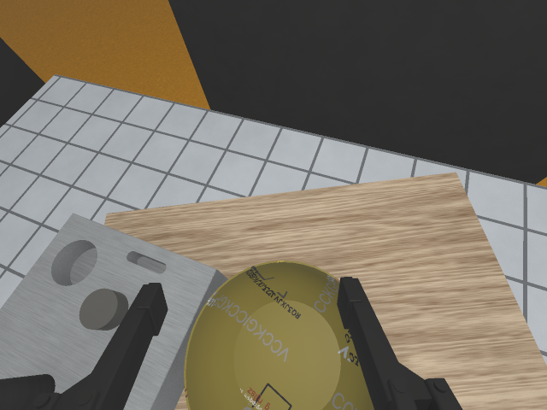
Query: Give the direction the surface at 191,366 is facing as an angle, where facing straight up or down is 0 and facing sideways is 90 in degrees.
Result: 85 deg
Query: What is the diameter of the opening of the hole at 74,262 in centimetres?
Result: 3.6 centimeters
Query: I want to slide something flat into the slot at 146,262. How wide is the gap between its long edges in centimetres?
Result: 0.8 centimeters
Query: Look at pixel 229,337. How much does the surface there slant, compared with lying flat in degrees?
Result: 51 deg
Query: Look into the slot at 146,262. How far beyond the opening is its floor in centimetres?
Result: 1.5 centimeters
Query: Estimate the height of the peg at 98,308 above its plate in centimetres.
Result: 1.3 centimeters
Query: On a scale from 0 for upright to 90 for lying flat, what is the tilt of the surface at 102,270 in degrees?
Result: 90 deg
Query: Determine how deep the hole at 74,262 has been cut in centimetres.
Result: 1.9 centimeters
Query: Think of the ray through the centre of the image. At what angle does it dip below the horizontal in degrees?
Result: 63 deg
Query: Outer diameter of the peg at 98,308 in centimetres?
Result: 2.5 centimeters
